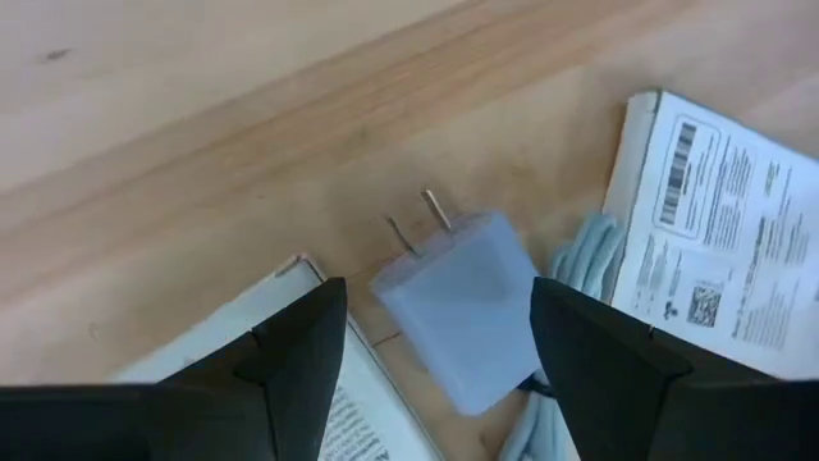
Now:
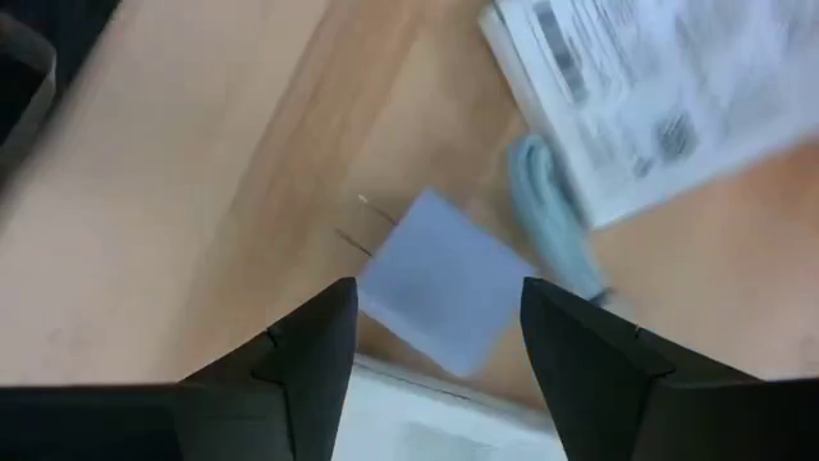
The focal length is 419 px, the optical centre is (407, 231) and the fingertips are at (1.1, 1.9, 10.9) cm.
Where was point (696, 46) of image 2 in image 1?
[761, 251]
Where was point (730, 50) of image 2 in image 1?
[779, 273]
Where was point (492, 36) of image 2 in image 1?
[632, 119]
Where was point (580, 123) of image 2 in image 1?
[651, 238]
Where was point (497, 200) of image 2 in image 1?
[537, 248]
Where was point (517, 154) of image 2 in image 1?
[595, 224]
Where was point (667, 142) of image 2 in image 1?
[695, 307]
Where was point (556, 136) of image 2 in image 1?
[629, 232]
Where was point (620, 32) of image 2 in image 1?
[723, 193]
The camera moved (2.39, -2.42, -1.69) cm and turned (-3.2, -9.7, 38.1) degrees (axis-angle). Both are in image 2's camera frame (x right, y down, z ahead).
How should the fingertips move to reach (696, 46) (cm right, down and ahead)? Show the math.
Match in image 1: (761, 251)
Lens distortion: small
Corrected for the turn = (761, 251) rotated by (3.2, 9.7, -38.1) degrees = (818, -61)
Parallax in x = 818 - 696 = 122 px
Pixels from centre = 818 - 407 = 411 px
Depth = (focal length * move right - pixels from centre * move ahead) / parallax = (419 * 2.39 - 411 * (-1.69)) / 122 = (1001.41 - (-694.59)) / 122 = 1696 / 122 = 13.9 cm
Right of the camera: about 9.8 cm
Down from the camera: about -6.2 cm
From the fingertips = (right, down, depth) - fingertips = (9.8, -6.2, 13.9) - (1.1, 1.9, 10.9) = (8.7, -8.1, 3.0) cm
Between the fingers? no
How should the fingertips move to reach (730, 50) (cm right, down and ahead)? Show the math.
Match in image 1: (779, 273)
Lens distortion: small
Corrected for the turn = (779, 273) rotated by (3.2, 9.7, -38.1) degrees = (855, -56)
Parallax in x = 855 - 730 = 125 px
Pixels from centre = 855 - 407 = 448 px
Depth = (focal length * move right - pixels from centre * move ahead) / parallax = (419 * 2.39 - 448 * (-1.69)) / 125 = (1001.41 - (-757.12)) / 125 = 1758.53 / 125 = 14.1 cm
Right of the camera: about 11.0 cm
Down from the camera: about -6.2 cm
From the fingertips = (right, down, depth) - fingertips = (11.0, -6.2, 14.1) - (1.1, 1.9, 10.9) = (9.9, -8.1, 3.2) cm
Between the fingers? no
